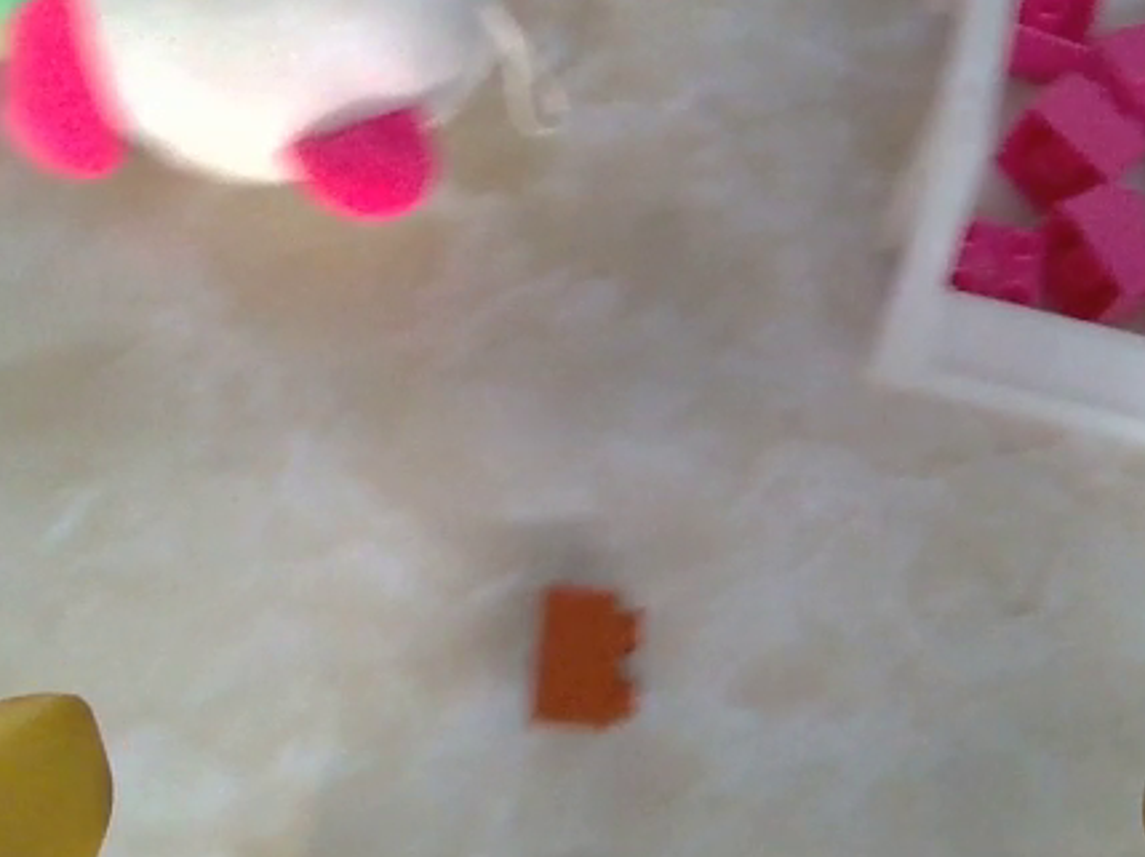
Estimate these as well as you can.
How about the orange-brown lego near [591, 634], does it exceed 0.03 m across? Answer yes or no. no
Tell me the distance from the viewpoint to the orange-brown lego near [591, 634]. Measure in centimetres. around 24.4 cm
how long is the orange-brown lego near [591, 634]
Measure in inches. around 1.2 in
